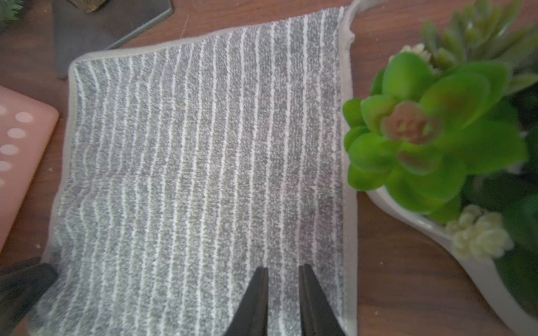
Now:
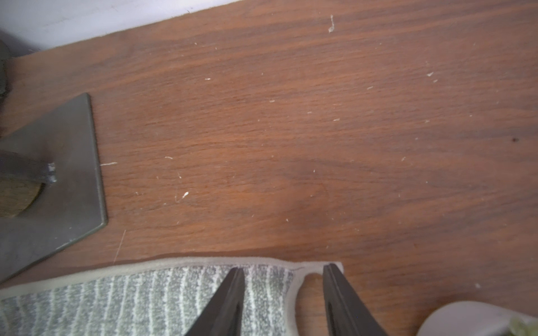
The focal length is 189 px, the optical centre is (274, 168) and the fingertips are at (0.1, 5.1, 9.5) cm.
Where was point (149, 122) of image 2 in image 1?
out of view
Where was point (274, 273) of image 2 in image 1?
[329, 16]
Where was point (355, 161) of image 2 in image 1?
out of view
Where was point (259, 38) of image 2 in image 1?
out of view
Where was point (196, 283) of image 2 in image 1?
[255, 33]
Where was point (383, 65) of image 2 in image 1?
out of view
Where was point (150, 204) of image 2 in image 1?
out of view
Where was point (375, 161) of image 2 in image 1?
out of view
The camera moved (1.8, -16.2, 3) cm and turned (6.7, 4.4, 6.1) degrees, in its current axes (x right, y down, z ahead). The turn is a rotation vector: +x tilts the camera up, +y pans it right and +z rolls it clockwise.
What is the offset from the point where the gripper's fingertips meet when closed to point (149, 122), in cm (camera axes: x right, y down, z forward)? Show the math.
Match in image 1: out of view, so can't triangulate
Estimated depth ≈ 19.4 cm
Right of the camera ≈ -13.0 cm
Down from the camera ≈ -4.4 cm
From the fingertips = (right, down, depth) - fingertips = (-13.0, -4.4, 19.4) - (0.1, 5.1, 9.5) = (-13.1, -9.5, 9.9) cm
Would the fingertips close on that exact spot? no
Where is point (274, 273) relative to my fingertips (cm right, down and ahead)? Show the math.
Match in image 1: (329, 16)
Lens distortion: small
With the camera's turn undone = (329, 16) rotated by (-6.7, -4.4, -6.1) degrees = (296, 48)
Parallax in y = 48 - 273 = -225 px
Pixels from centre = 48 - 168 = -120 px
Depth = (focal length * move down - pixels from centre * move ahead) / parallax = (189 * (-16.2) - (-120) * 3) / (-225) = (-3061.8 - (-360)) / (-225) = -2701.8 / (-225) = 12.0 cm
Right of the camera ≈ 0.0 cm
Down from the camera ≈ 6.2 cm
From the fingertips = (right, down, depth) - fingertips = (0.0, 6.2, 12.0) - (0.1, 5.1, 9.5) = (-0.1, 1.1, 2.5) cm
Would the fingertips close on that exact spot? no
